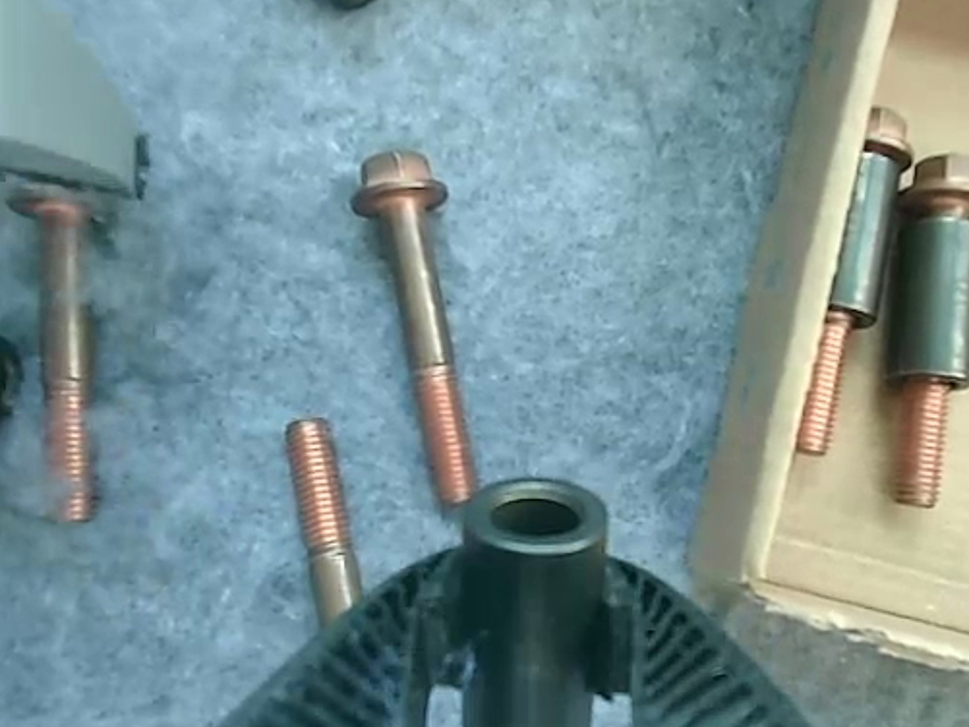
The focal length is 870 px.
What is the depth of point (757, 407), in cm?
15.6
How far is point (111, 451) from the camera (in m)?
0.18
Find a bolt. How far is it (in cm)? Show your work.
Pixel: (397, 192)
Edges: (394, 151), (424, 441)
Apparent span = √((424 - 394)² + (441 - 151)²) = 292 px
Physical span ≈ 6.2 cm
Depth = focal length · physical span / apparent span = 870 · 6.2 / 292 = 18.5 cm
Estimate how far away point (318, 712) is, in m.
0.09
